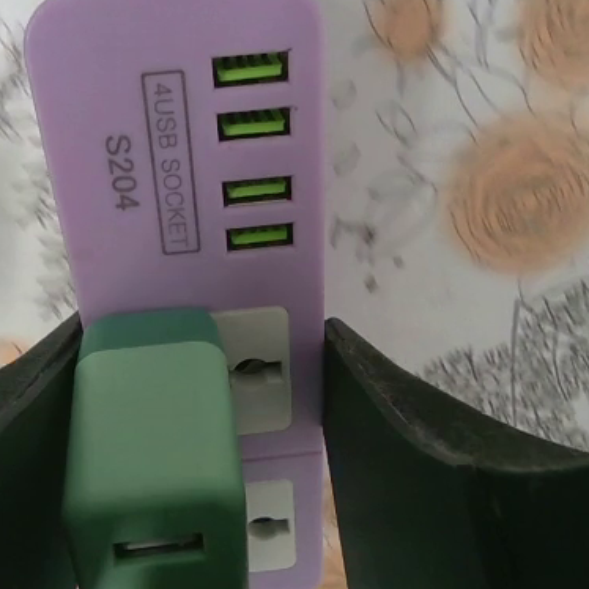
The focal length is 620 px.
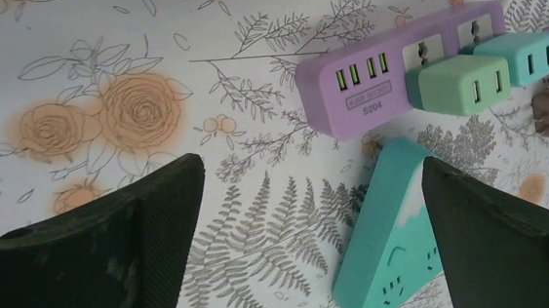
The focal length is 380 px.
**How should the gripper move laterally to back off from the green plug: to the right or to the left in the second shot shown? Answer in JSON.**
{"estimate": "left"}

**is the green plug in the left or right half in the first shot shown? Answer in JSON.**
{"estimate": "left"}

